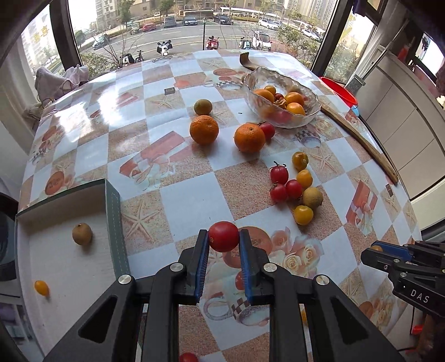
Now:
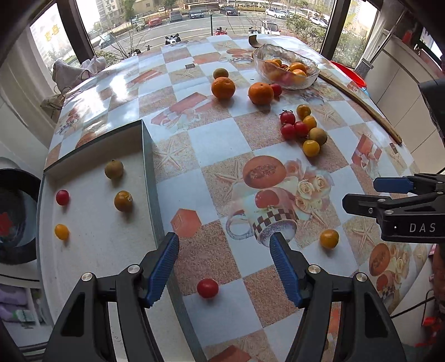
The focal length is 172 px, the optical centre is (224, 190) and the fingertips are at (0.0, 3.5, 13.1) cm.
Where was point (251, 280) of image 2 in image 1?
[230, 352]
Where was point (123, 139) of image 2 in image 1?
[88, 196]
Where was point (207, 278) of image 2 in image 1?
[186, 352]
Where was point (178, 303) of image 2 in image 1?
out of view
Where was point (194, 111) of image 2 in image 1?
[169, 160]
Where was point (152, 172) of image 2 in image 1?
[121, 243]
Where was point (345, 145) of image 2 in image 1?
[340, 199]
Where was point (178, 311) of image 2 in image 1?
out of view
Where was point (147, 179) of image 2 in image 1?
[113, 256]
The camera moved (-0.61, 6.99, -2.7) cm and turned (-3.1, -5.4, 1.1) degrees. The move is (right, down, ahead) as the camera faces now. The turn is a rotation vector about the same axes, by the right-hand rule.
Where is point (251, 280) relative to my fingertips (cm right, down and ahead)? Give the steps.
Match in image 1: (230, 352)
Lens distortion: too large to triangulate
Estimated depth ≈ 15.0 cm
Right of the camera ≈ 2.7 cm
Down from the camera ≈ 8.7 cm
Offset = (right, down, depth) - fingertips = (2.7, 8.7, 15.0) - (0.0, 3.5, 13.1) = (2.7, 5.2, 1.9) cm
Between the fingers? no
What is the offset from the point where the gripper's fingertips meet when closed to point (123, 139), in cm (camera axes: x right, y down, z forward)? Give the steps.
Match in image 1: (88, 196)
Lens distortion: too large to triangulate
Estimated depth ≈ 19.4 cm
Right of the camera ≈ -13.5 cm
Down from the camera ≈ -6.9 cm
Offset = (right, down, depth) - fingertips = (-13.5, -6.9, 19.4) - (0.0, 3.5, 13.1) = (-13.5, -10.4, 6.3) cm
Between the fingers? no
